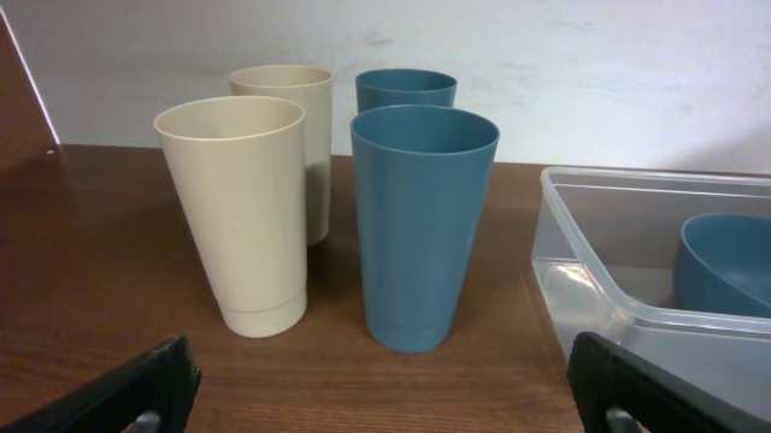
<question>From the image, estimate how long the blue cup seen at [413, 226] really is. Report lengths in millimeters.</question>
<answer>180</answer>
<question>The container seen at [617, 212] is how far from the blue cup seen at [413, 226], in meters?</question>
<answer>0.243</answer>
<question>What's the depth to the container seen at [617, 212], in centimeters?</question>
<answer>36.4</answer>
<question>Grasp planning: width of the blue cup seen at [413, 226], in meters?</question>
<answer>0.074</answer>
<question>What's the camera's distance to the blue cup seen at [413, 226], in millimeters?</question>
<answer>228</answer>
